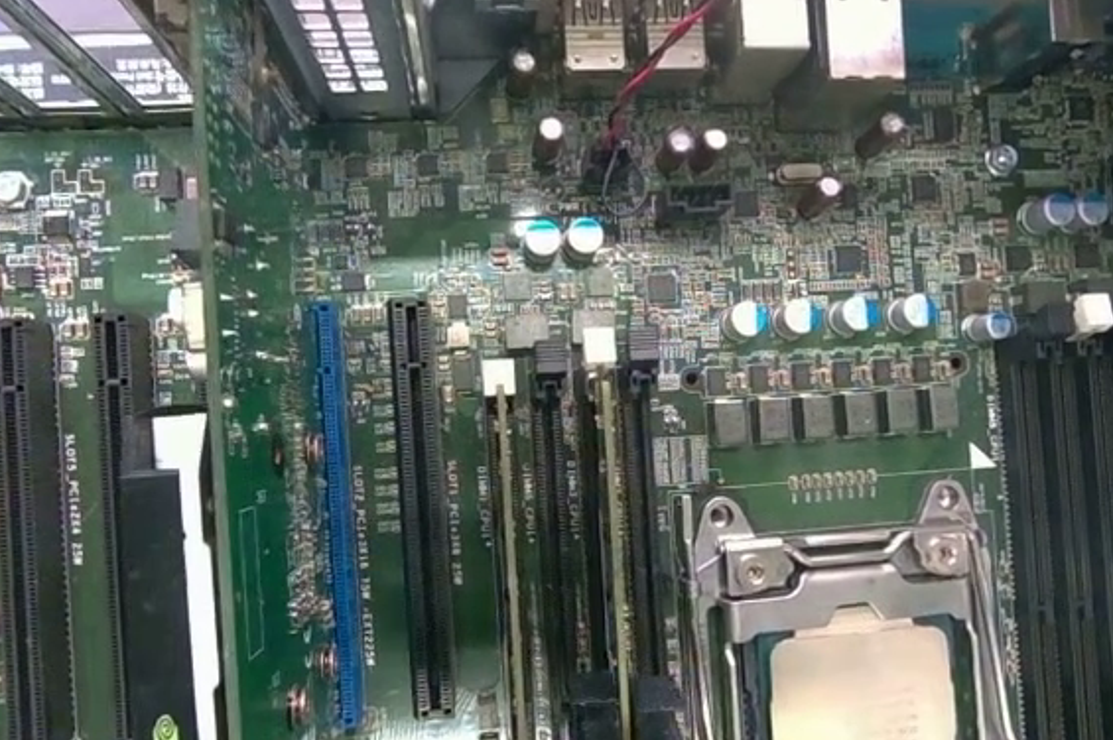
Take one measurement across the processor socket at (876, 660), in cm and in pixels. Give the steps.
Real span: about 7.4 cm
Endpoints: (693, 673), (999, 652)
Span in pixels = sqrt((999 - 693)^2 + (673 - 652)^2) = 307 px
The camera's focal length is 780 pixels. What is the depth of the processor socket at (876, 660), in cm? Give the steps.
Depth = focal length * real span / span in pixels = 780 * 7.4 / 307 = 18.8 cm
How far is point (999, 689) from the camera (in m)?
0.183
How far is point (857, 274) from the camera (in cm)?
18.7
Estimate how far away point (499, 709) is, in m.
0.175
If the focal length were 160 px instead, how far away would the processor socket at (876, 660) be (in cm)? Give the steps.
Depth = focal length * real span / span in pixels = 160 * 7.4 / 307 = 3.9 cm
